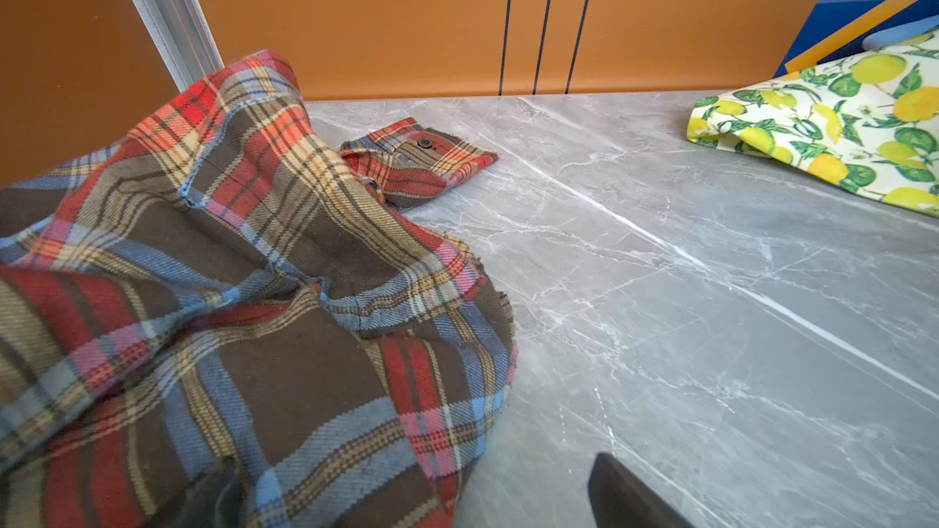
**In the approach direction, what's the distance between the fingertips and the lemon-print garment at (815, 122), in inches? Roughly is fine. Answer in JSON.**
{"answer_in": 9}

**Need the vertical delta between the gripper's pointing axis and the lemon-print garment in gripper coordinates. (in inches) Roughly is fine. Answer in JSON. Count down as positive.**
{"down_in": -2}

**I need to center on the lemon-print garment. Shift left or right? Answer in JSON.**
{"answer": "right"}

